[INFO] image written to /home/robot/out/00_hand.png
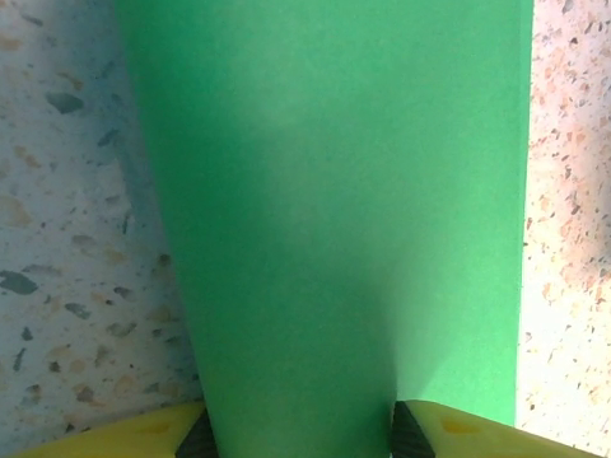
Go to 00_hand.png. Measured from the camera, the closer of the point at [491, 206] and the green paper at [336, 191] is the green paper at [336, 191].
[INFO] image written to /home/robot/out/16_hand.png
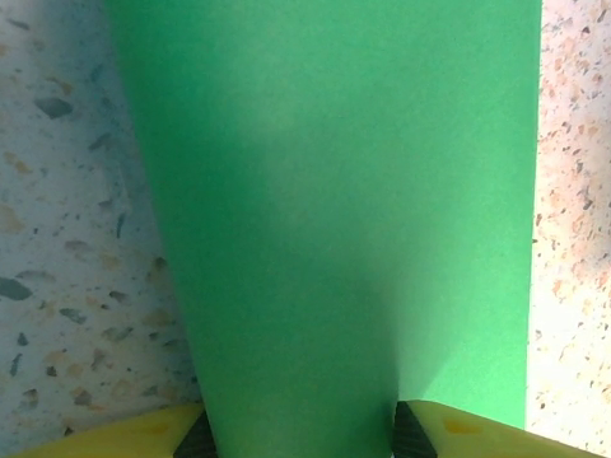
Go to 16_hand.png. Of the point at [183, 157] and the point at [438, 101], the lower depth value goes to the point at [183, 157].
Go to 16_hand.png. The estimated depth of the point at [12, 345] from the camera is 7.1 centimeters.
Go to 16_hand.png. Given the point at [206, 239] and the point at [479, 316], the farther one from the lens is the point at [479, 316].
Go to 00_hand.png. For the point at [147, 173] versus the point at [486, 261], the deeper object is the point at [486, 261].
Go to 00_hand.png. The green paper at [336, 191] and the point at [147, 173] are 3.0 centimeters apart.
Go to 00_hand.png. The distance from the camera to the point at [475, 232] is 10.4 centimeters.
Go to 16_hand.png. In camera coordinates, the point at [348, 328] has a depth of 8.6 centimeters.
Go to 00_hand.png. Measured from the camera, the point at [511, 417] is 13.6 centimeters away.
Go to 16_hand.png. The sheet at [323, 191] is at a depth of 7.7 centimeters.
